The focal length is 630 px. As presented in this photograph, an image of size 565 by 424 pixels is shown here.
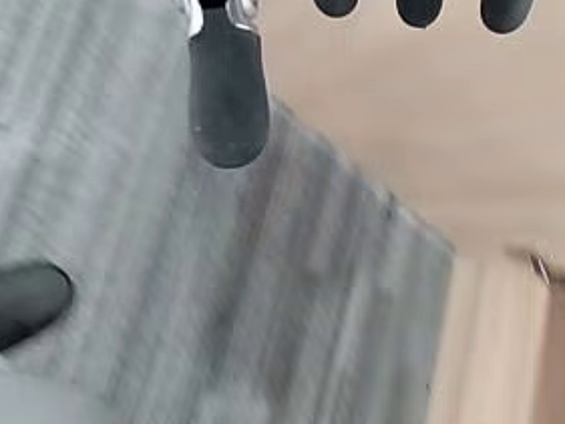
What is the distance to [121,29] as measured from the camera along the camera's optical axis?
0.620 m

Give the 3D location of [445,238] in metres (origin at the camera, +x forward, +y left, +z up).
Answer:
(0.757, -0.201, -0.033)

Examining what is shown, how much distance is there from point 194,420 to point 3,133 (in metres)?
0.318

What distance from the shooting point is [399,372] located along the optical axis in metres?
0.731

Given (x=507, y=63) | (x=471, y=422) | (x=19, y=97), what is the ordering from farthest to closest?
(x=471, y=422)
(x=19, y=97)
(x=507, y=63)

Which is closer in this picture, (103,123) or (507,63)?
(507,63)

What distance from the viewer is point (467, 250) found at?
0.747m

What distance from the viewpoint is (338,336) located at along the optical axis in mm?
704

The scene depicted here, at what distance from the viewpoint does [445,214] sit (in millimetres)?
690

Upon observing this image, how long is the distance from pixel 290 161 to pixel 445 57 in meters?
0.291

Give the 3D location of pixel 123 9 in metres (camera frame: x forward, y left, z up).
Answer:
(0.620, 0.151, 0.197)

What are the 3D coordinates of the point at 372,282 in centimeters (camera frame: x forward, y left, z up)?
(71.9, -10.5, -8.1)

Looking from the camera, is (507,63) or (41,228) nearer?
(507,63)

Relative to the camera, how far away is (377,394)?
72.1 cm

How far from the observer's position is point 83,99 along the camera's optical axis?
0.607 metres

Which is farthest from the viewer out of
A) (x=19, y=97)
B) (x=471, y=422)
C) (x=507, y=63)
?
(x=471, y=422)

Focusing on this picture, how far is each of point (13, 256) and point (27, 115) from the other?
0.406 ft

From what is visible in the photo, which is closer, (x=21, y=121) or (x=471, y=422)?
(x=21, y=121)

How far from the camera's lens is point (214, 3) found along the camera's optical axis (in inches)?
4.77

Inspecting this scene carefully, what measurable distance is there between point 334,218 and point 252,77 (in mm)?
579

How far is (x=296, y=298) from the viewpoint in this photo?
68.4 cm

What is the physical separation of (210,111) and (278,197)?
54.8cm

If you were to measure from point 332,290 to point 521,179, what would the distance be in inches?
10.41
